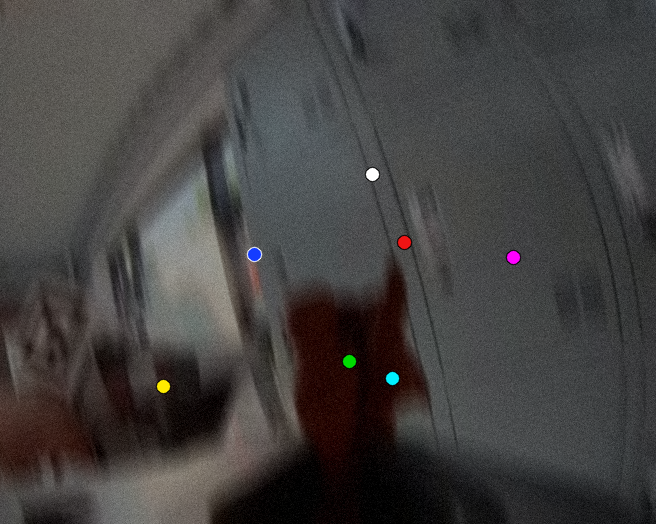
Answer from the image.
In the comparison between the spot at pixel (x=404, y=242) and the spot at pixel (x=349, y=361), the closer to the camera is the spot at pixel (x=349, y=361).
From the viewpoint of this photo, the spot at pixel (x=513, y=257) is 0.31 m away.
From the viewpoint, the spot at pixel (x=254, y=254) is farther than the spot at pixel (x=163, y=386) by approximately 0.40 m.
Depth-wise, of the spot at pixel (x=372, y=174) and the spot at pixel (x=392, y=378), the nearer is the spot at pixel (x=392, y=378).
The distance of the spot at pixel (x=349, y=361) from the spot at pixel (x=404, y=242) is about 0.32 m.
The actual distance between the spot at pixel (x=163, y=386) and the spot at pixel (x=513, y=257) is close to 0.41 m.
